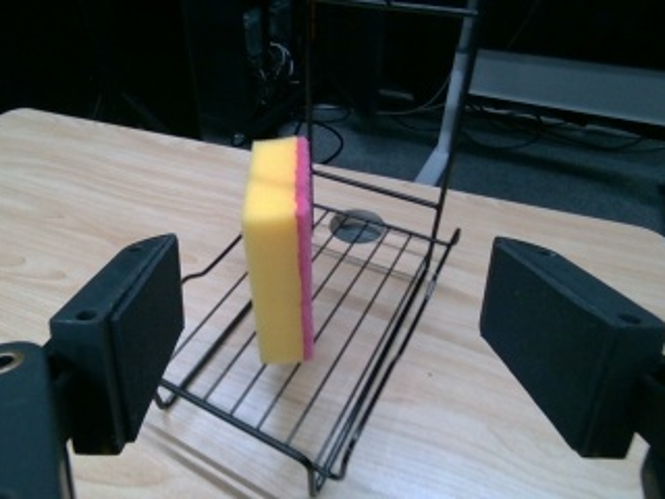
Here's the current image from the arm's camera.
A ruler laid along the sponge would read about 12.3cm.
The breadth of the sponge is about 2.9cm.
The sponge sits 19.6cm from the camera.
